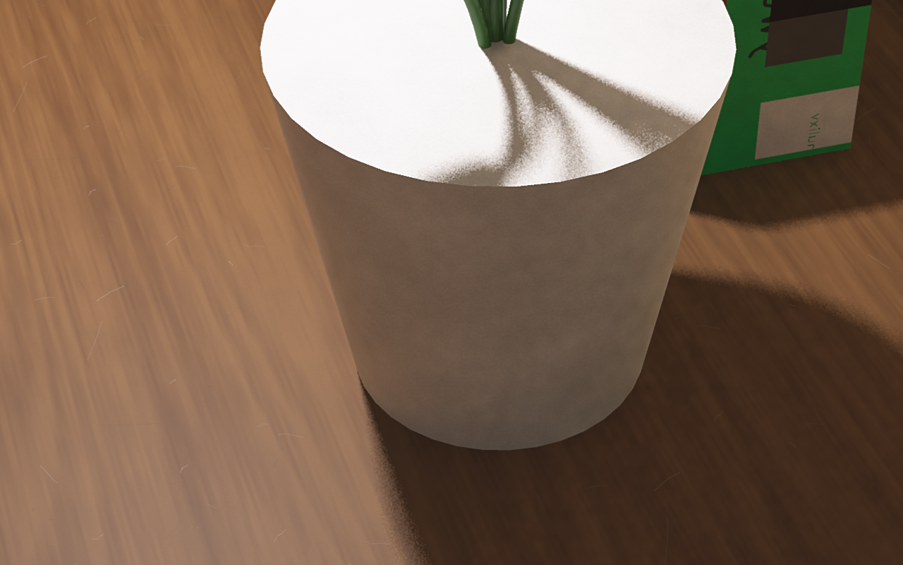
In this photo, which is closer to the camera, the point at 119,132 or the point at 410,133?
the point at 410,133

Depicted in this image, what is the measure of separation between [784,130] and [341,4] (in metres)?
0.209

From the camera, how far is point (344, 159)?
56.0 centimetres

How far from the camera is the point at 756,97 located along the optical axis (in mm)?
731

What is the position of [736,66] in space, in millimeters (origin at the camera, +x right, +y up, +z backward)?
(103, 78, -719)

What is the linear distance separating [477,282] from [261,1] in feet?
0.992

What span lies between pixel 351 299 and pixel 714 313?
0.469 ft

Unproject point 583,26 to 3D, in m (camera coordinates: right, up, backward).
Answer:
(0.040, 0.078, -0.602)

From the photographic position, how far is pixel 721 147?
743 millimetres

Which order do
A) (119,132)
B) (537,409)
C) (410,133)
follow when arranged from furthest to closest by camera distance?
(119,132), (537,409), (410,133)

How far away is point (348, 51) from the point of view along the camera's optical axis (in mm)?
595

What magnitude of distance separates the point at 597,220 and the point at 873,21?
30.4 centimetres

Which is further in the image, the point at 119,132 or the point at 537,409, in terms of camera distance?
the point at 119,132

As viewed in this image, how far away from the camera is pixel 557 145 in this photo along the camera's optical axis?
559mm

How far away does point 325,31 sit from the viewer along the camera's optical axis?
60.3 cm

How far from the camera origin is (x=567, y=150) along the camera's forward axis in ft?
1.828

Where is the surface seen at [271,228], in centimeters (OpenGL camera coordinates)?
(-6.6, 2.0, -73.3)

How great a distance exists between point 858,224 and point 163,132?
10.61 inches

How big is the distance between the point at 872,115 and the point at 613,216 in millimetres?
244

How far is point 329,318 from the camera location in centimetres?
69.6

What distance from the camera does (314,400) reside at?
0.666 meters

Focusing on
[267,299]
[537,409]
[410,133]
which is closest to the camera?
[410,133]
